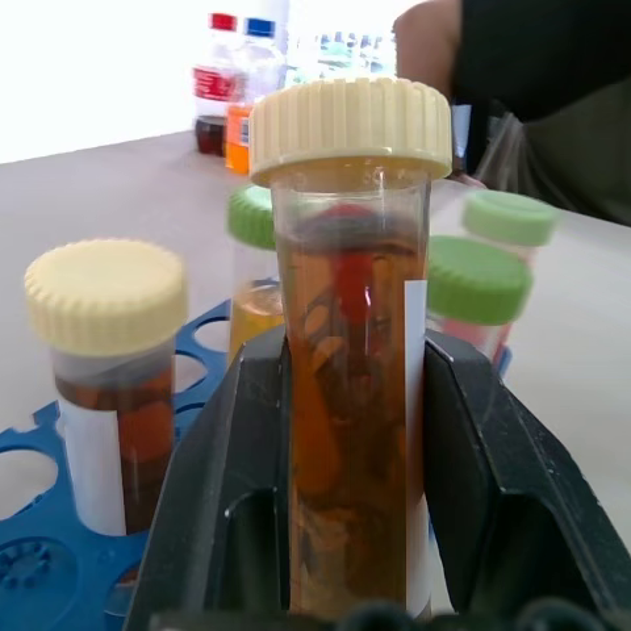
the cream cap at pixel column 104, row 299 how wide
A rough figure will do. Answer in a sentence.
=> Edge to edge, the cream cap at pixel column 104, row 299 spans 4 centimetres.
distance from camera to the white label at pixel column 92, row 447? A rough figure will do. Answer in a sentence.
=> The distance between the lens and the white label at pixel column 92, row 447 is 13 centimetres.
